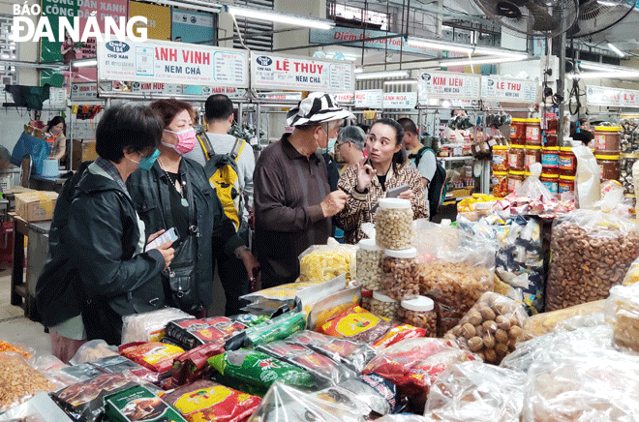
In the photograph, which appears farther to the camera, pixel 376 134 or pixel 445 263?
pixel 376 134

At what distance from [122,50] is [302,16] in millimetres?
3177

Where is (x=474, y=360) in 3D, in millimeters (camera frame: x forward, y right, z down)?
(1562, 421, 405)

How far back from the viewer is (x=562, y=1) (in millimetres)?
3016

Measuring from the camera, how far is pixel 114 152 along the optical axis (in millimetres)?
2289

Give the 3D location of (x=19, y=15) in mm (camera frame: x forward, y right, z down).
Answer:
(11125, -5786, -3786)

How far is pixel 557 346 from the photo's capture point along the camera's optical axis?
4.89ft

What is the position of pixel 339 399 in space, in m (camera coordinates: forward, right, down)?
(1.30, 0.04, 0.43)

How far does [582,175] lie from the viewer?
2.96 metres

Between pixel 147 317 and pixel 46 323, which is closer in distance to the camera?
pixel 147 317

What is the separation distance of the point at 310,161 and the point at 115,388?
2109 millimetres

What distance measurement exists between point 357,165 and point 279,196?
1.60 feet

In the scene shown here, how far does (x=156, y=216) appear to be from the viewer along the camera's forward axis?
2775mm

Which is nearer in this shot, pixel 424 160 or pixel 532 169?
pixel 532 169

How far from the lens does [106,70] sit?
4363 millimetres

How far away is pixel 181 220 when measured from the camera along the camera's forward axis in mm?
2898

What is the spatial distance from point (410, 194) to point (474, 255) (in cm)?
97

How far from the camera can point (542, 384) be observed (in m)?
1.22

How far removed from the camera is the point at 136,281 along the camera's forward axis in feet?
7.39

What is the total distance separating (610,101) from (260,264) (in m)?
11.9

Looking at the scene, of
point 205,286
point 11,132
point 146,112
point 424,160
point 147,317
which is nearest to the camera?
point 147,317

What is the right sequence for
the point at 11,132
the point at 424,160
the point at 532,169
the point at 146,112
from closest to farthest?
the point at 146,112
the point at 532,169
the point at 424,160
the point at 11,132

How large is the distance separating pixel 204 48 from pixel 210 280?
2733 mm
